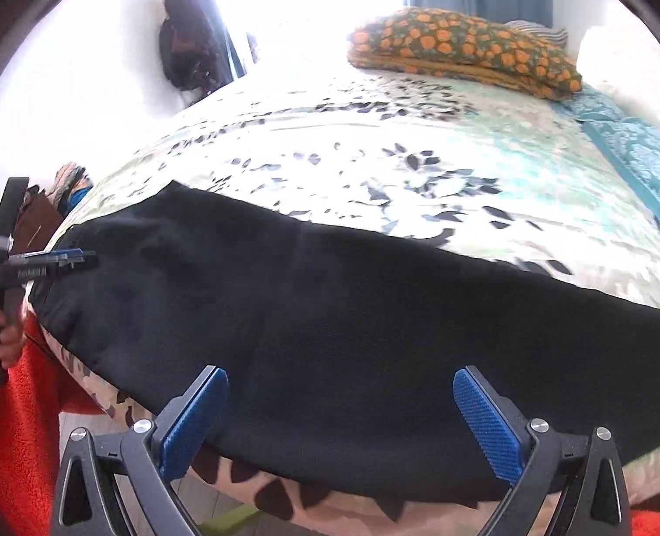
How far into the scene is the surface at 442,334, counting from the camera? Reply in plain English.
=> The camera sees the surface at 442,334 at a depth of 15.7 cm.
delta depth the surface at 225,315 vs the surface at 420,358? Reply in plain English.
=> The surface at 225,315 sits deeper in the scene than the surface at 420,358, by 3.3 cm.
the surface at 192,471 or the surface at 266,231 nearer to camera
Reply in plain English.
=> Of the surface at 192,471 and the surface at 266,231, nearest the camera position is the surface at 192,471.
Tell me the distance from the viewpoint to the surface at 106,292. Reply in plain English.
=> In this image, the depth of the surface at 106,292 is roughly 21.4 cm.
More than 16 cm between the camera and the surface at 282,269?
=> Yes
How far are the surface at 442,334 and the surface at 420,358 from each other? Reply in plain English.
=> The real-world distance between the surface at 442,334 and the surface at 420,358 is approximately 2.3 cm.
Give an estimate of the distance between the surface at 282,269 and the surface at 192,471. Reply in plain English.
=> The estimated distance from the surface at 192,471 to the surface at 282,269 is 16.9 cm.
